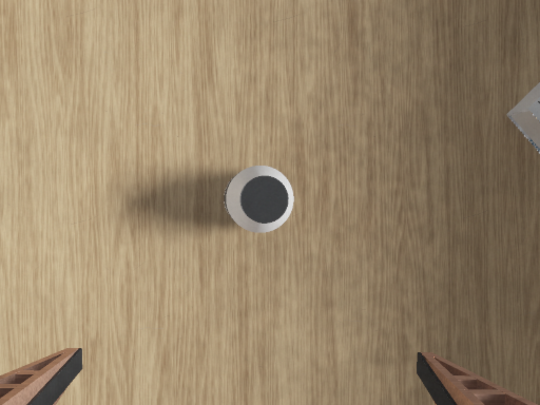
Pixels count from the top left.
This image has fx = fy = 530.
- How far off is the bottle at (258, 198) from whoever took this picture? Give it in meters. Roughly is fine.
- 0.33m
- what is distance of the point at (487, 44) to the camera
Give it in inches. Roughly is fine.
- 18in
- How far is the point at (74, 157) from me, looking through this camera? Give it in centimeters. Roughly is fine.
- 42cm
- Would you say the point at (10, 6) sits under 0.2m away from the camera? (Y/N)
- N
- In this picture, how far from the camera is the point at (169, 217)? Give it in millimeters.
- 426mm
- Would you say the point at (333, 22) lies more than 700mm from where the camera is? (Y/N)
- N
